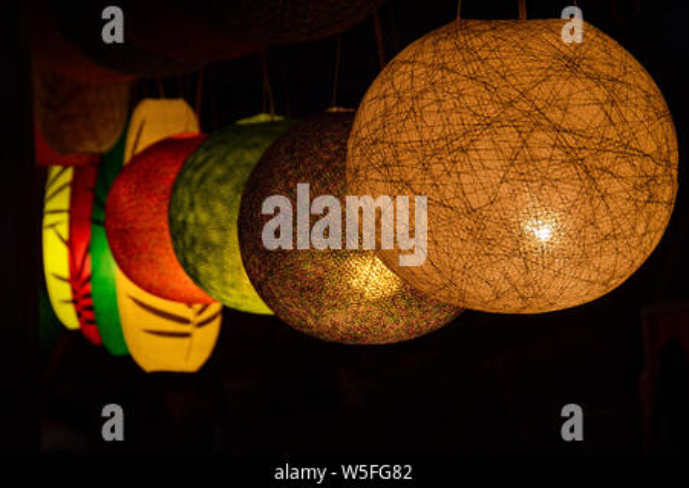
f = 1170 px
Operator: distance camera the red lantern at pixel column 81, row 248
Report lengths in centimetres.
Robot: Looks like 210.5 cm.
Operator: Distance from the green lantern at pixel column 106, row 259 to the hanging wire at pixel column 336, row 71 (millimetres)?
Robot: I get 635 mm.
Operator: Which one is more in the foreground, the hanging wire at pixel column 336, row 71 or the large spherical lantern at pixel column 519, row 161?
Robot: It's the large spherical lantern.
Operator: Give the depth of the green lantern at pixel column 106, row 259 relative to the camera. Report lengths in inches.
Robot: It's 80.3 in away.
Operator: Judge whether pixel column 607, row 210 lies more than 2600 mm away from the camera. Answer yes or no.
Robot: No
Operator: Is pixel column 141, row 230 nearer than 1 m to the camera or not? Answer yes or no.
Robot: No
